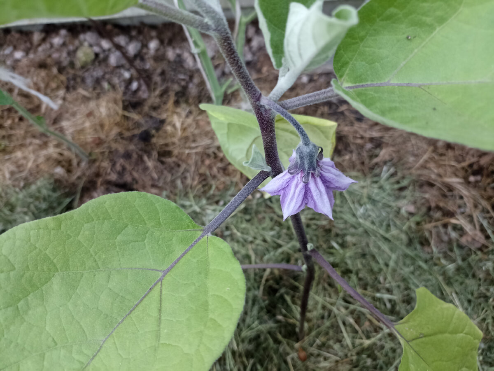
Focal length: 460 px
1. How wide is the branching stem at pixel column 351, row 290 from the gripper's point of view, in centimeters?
0.4
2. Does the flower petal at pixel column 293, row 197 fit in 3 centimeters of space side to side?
yep
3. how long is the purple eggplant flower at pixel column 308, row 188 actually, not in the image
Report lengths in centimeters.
4.6
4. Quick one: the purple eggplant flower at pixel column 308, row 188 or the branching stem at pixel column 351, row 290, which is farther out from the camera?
branching stem
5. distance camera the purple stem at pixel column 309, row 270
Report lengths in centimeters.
33.6
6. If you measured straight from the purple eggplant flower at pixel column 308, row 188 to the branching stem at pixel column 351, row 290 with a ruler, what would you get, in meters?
0.088
